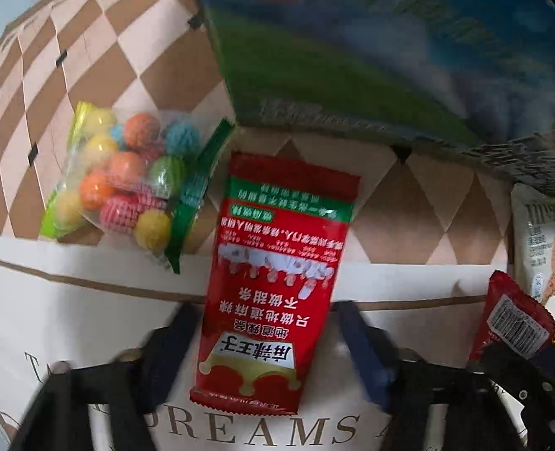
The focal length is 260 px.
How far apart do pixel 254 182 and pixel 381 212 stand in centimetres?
6.4

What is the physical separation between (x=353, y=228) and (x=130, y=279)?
11.6 centimetres

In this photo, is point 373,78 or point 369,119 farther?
point 369,119

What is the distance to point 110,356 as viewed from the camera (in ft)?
0.377

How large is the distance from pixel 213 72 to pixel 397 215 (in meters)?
0.123

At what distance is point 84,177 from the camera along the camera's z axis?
93mm

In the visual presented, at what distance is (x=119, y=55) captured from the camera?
117 millimetres

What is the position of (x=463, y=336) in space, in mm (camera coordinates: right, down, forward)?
(123, 70, 124)

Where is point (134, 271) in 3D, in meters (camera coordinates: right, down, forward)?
(-0.073, 0.023, 0.116)

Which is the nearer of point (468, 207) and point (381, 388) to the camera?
point (381, 388)

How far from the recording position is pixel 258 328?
0.359 feet

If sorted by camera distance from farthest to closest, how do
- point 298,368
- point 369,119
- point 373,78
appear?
point 298,368, point 369,119, point 373,78

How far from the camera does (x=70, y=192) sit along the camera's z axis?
95 millimetres

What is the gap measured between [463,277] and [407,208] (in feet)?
0.194

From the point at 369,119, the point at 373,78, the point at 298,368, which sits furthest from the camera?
the point at 298,368

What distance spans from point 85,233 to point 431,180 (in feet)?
0.638

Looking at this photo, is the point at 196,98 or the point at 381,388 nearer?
the point at 381,388

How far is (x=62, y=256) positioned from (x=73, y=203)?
0.048 meters

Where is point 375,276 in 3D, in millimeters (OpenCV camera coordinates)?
(49, 25, 120)

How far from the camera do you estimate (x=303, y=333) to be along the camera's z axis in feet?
0.364

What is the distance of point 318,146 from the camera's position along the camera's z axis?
120mm

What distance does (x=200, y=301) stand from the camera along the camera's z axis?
11.8 centimetres

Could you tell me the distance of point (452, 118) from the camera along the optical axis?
70mm
